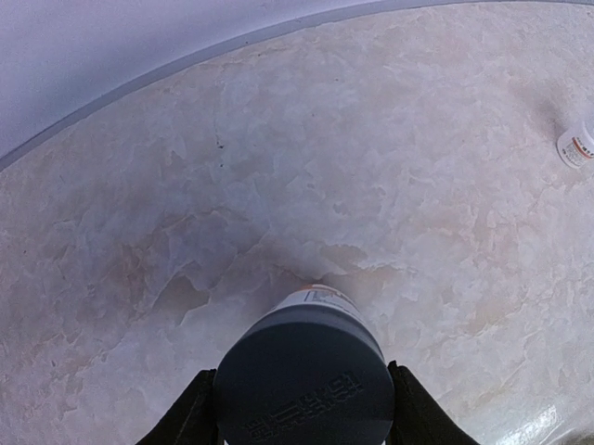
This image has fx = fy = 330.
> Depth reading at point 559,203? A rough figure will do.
Around 200 mm.
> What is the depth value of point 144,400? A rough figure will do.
Around 189 mm.
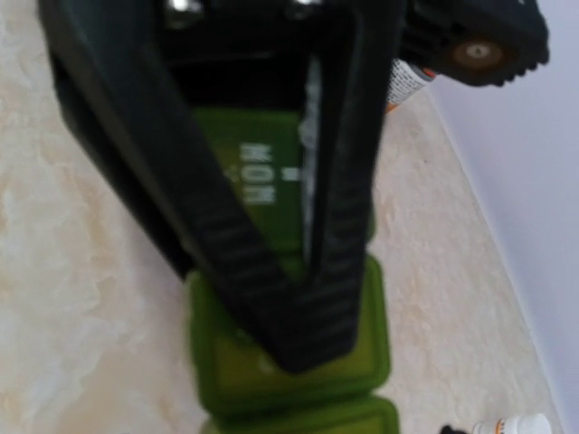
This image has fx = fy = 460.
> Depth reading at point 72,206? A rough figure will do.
Around 221 mm.
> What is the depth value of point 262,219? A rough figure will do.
Around 85 mm.
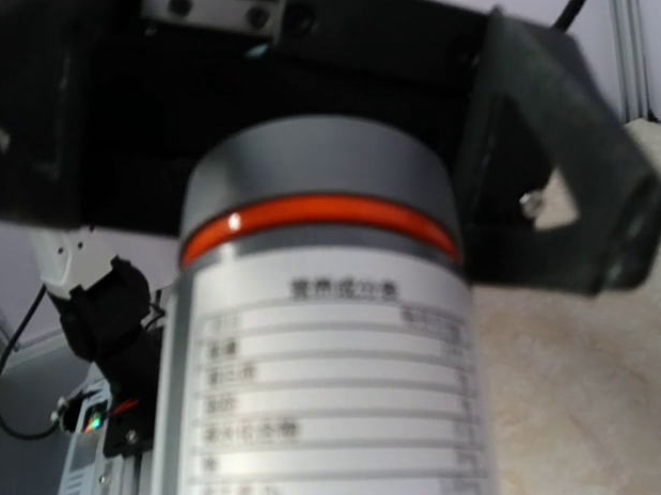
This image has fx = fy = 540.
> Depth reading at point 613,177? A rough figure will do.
Around 74 mm.
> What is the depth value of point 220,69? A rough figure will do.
Around 124 mm.
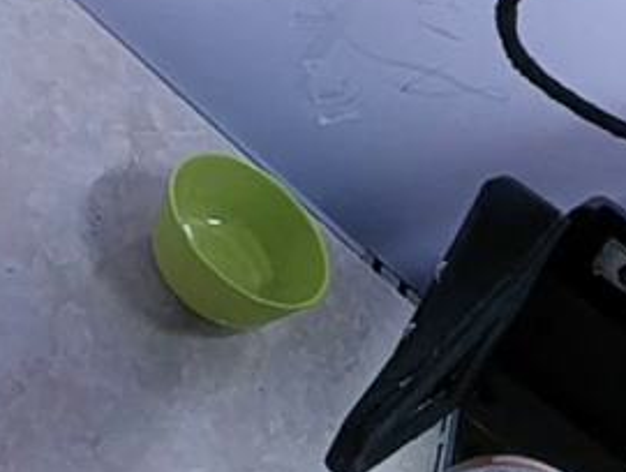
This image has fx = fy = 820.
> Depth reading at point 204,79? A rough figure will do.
Around 693 mm.
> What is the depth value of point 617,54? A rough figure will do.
Around 593 mm.
